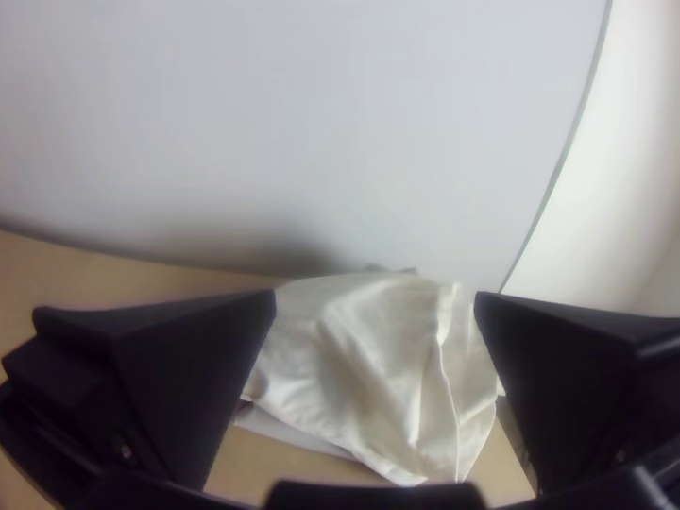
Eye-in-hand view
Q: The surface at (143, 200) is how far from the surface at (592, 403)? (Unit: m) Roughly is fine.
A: 0.66 m
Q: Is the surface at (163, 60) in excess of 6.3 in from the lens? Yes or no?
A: yes
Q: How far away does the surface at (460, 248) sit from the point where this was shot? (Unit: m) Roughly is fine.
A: 0.69 m
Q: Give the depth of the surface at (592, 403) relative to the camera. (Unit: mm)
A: 47 mm
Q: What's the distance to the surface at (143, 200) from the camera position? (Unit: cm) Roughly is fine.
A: 54 cm
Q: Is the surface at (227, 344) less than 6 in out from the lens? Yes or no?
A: yes
